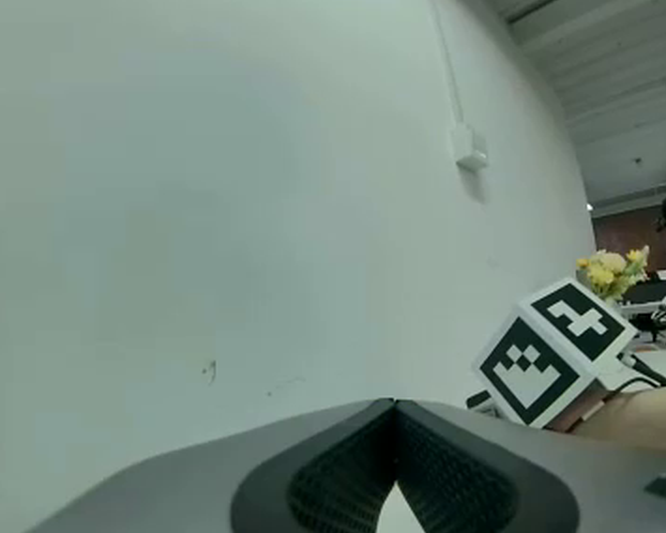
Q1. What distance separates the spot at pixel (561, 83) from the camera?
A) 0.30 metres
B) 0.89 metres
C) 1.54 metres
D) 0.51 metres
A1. C) 1.54 metres

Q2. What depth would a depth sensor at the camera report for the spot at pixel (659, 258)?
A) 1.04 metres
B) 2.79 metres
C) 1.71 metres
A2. B) 2.79 metres

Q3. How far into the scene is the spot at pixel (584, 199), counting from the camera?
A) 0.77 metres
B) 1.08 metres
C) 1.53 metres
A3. C) 1.53 metres

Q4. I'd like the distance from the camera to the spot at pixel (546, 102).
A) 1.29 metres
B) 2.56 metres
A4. A) 1.29 metres

